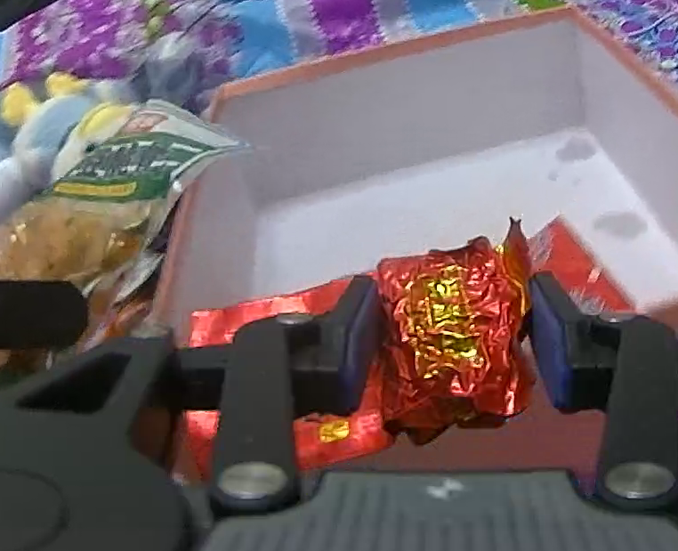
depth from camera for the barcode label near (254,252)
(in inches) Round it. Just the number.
Not in the image
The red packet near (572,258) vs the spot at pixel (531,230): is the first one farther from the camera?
No
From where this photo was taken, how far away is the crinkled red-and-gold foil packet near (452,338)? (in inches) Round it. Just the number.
5
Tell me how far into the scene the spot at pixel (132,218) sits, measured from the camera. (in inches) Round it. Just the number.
8
